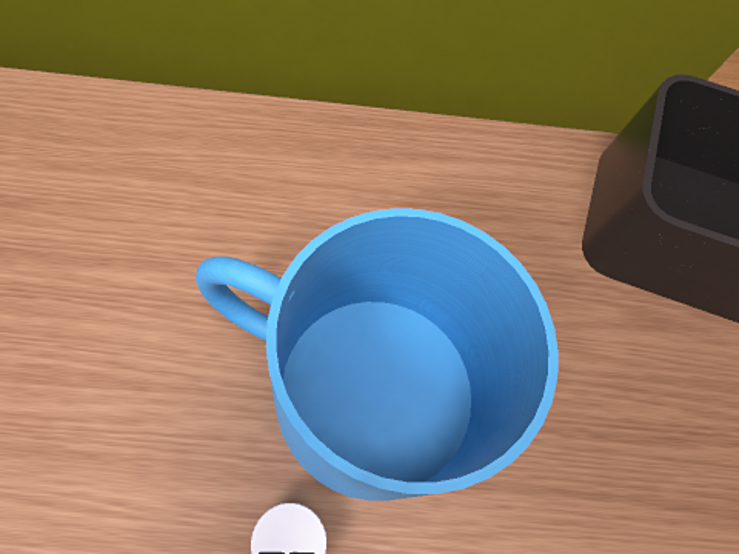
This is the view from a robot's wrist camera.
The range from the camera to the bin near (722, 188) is 12.6 in.
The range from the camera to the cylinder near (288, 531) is 8.3 in.
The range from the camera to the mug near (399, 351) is 10.3 in.
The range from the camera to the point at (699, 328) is 11.4 in.
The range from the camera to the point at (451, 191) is 11.9 in.
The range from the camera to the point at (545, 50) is 25.8 in.
